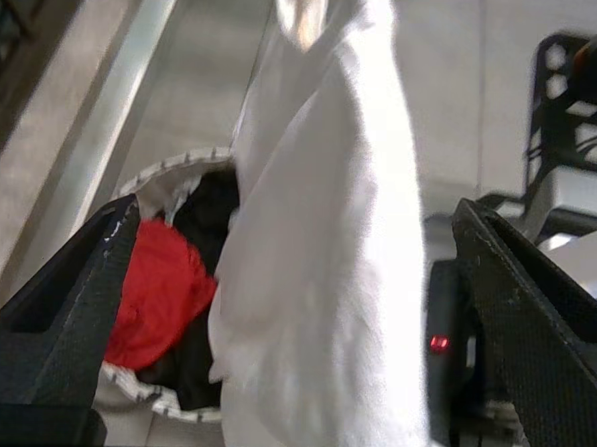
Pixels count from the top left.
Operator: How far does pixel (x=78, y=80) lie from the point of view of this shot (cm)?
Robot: 76.3 cm
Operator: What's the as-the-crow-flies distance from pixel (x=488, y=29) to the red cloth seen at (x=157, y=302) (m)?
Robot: 1.215 m
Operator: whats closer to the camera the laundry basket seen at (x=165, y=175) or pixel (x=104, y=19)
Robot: The laundry basket seen at (x=165, y=175)
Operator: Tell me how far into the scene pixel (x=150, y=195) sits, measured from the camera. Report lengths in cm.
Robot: 67.2 cm
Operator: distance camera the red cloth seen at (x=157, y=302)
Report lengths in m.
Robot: 0.545 m
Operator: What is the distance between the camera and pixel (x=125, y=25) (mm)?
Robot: 849 mm
